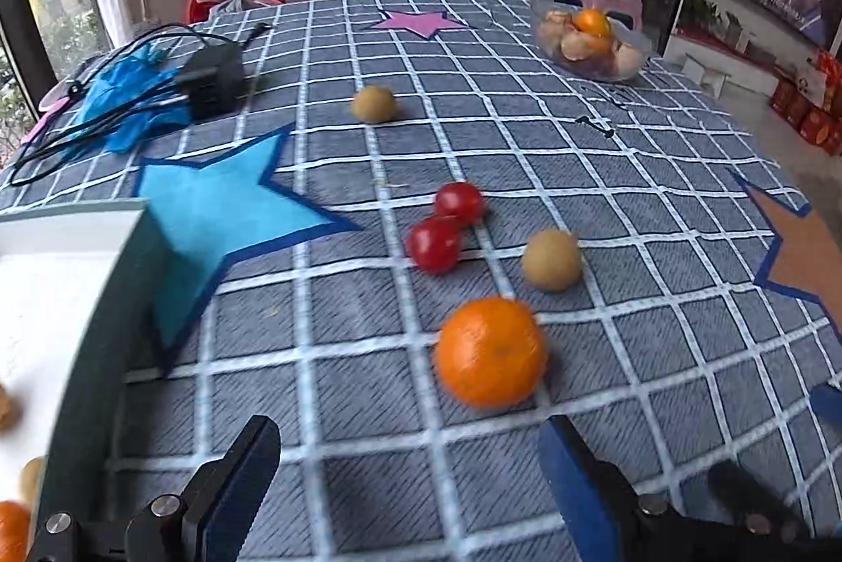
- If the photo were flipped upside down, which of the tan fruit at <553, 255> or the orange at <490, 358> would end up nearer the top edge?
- The orange.
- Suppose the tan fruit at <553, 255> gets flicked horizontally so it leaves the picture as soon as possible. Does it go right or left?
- Right.
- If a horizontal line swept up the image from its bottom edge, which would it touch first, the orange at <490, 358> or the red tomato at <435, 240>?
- The orange.
